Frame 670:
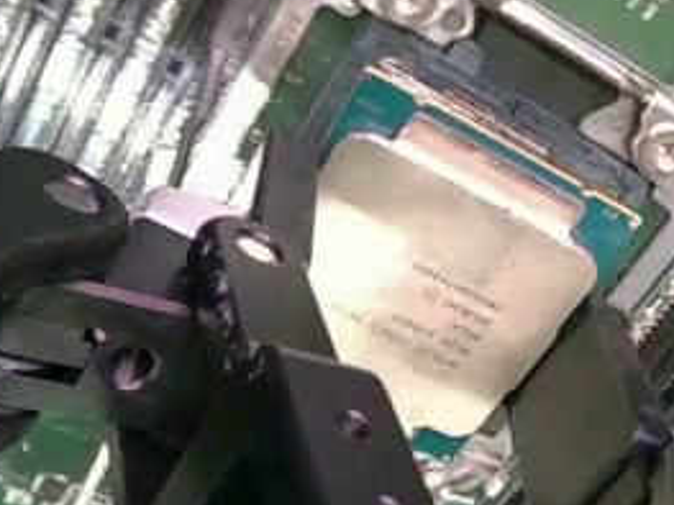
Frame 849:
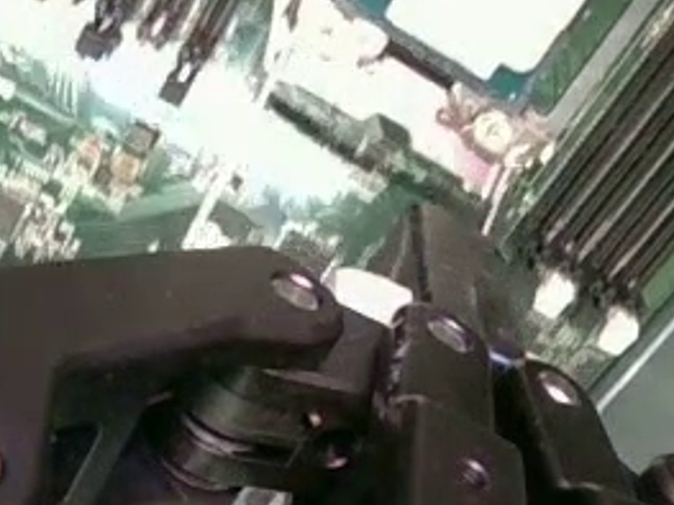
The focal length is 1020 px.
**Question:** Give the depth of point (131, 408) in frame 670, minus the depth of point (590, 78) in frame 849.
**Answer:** -14.0 centimeters

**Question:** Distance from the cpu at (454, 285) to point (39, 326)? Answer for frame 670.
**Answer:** approx. 6.5 centimeters

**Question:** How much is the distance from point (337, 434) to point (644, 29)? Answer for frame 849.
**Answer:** approx. 16.5 centimeters

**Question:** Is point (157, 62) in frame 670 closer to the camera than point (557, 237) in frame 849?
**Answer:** yes

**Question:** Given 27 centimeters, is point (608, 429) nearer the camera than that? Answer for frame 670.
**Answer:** yes

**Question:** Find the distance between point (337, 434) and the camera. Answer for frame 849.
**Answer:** approx. 11.2 centimeters

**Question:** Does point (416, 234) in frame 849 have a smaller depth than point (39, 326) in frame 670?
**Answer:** no

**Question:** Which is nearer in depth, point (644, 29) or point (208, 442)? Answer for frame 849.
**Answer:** point (208, 442)

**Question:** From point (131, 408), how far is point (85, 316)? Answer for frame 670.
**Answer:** approx. 1.2 centimeters

